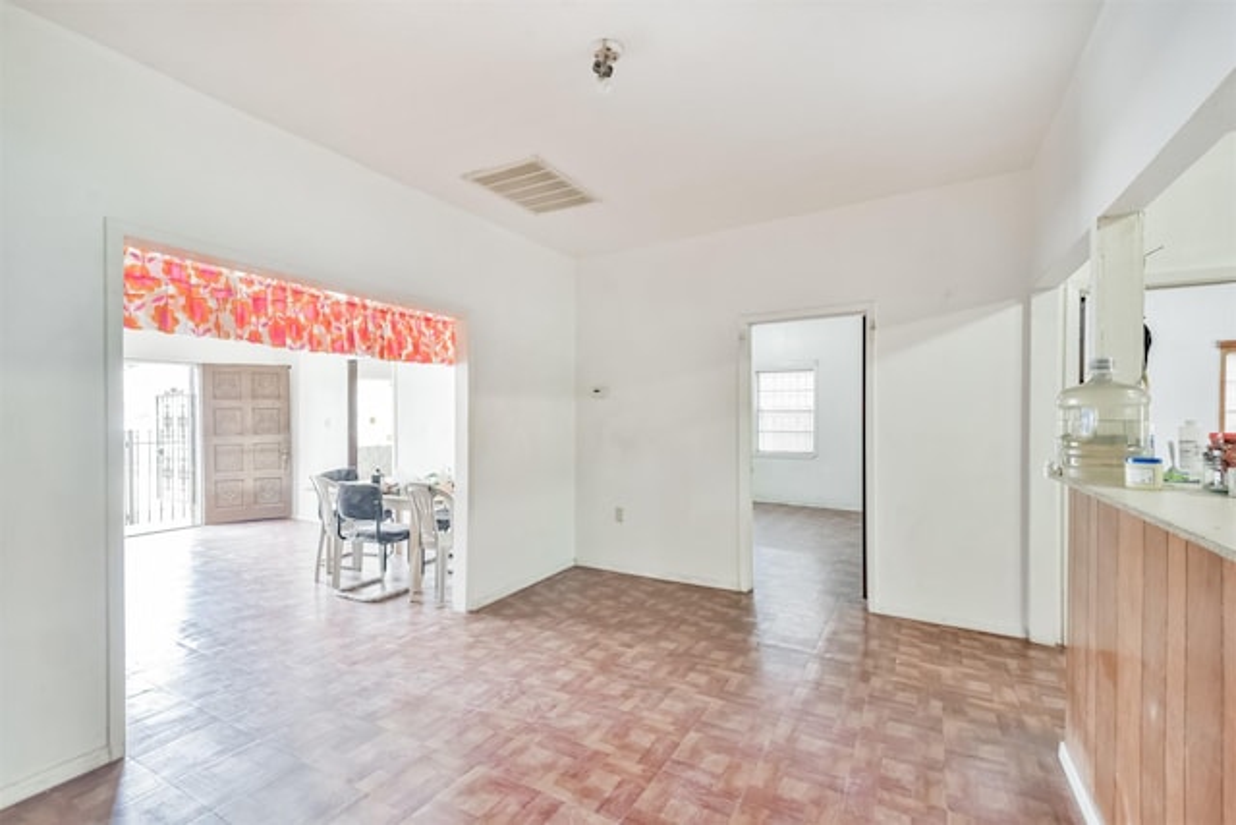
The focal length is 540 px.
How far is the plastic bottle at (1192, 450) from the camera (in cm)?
169.3
